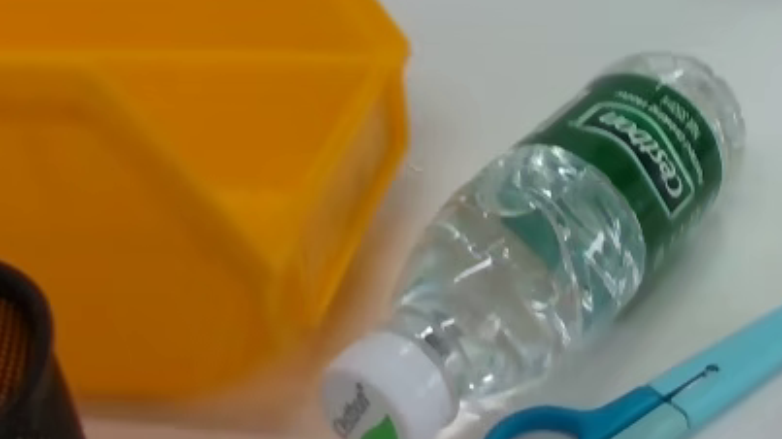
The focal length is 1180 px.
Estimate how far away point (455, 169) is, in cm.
46.5
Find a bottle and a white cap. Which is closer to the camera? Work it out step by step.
Bottle: at (532, 257), depth ≈ 33.1 cm
White cap: at (389, 401), depth ≈ 29.1 cm
Depths: 29.1 < 33.1
Answer: white cap
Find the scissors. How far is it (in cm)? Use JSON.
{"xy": [621, 436], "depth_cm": 32.2}
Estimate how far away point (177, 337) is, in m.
0.336
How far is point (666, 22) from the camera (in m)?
0.573
